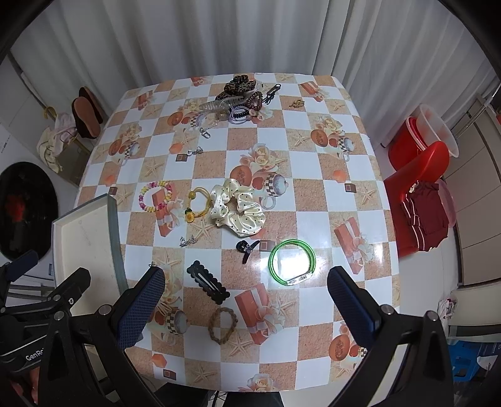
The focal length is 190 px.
Input: The cream scrunchie at 246,224 from the black scalloped clip at 197,270, distance? Report lengths in inches. Round it.
Output: Best guess: 4 in.
Input: With the gripper opened to 3.1 in, will the cream scrunchie fit between the fingers? Yes or no?
Output: no
